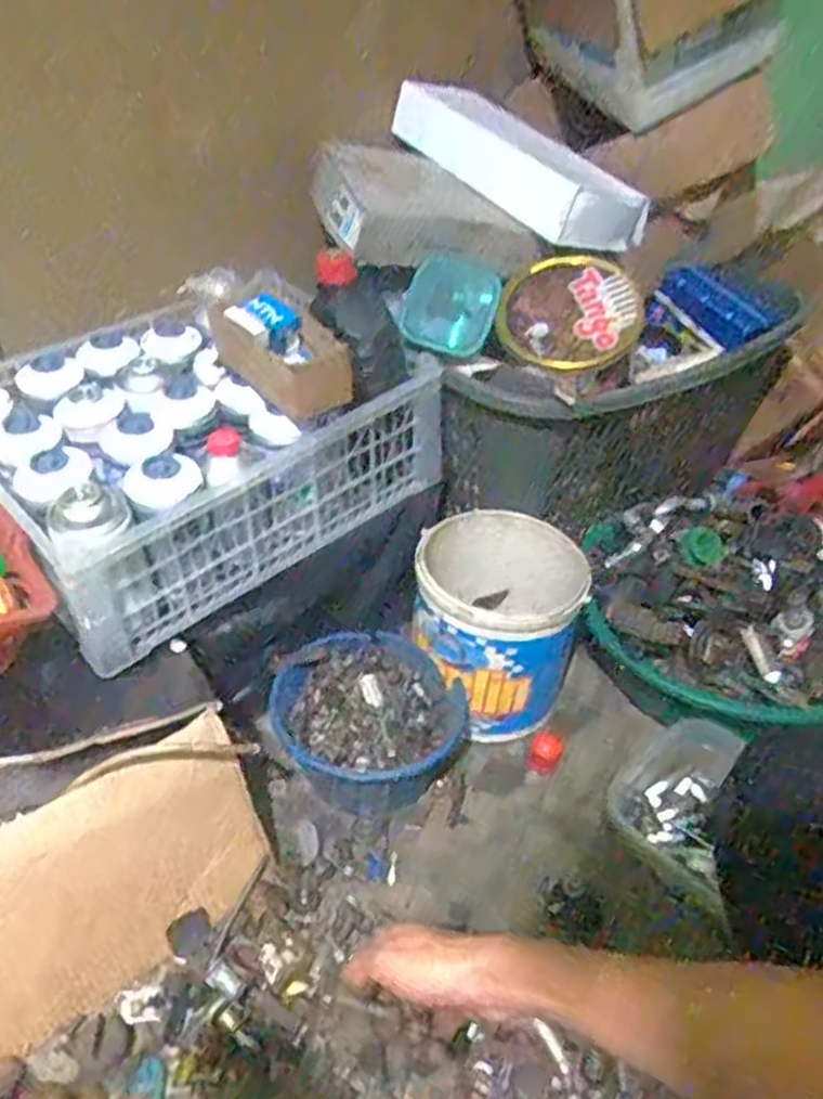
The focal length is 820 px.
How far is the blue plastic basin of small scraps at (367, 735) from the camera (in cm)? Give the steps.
Edges: (268, 724), (469, 724)
Actual span ≈ 21.5 cm
Apparent span = 469 − 268 = 201 px
Depth = focal length × actual span / apparent span = 820 × 21.5 / 201 = 87.7 cm
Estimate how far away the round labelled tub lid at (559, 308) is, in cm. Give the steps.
Edges: (494, 319), (643, 318)
Actual span ≈ 15.6 cm
Apparent span = √((643 − 494)² + (319 − 318)²) = 149 px
Depth = focal length × actual span / apparent span = 820 × 15.6 / 149 = 85.9 cm
